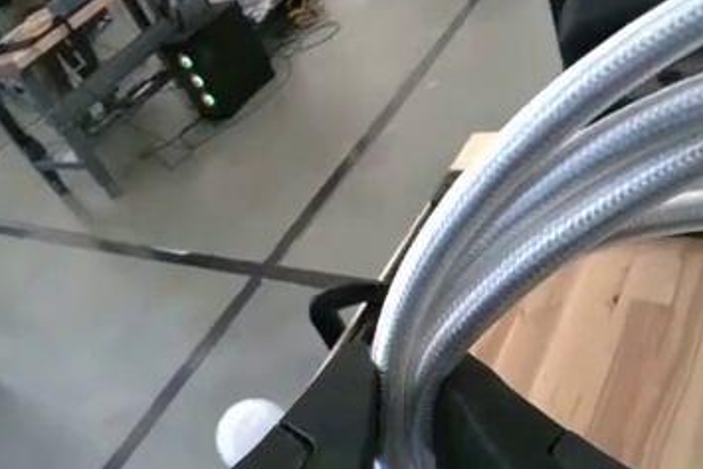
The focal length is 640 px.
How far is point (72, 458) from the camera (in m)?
2.14
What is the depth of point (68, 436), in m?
2.23
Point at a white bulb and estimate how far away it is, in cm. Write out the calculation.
Location: (254, 416)
Opposite edges: (219, 449), (268, 400)
Size in pixels = √((268 − 219)² + (449 − 400)²) = 69 px
Real size ≈ 5.2 cm
Distance from the camera = focal length × real size / size in pixels = 640 × 5.2 / 69 = 48.2 cm
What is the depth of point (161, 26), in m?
3.48
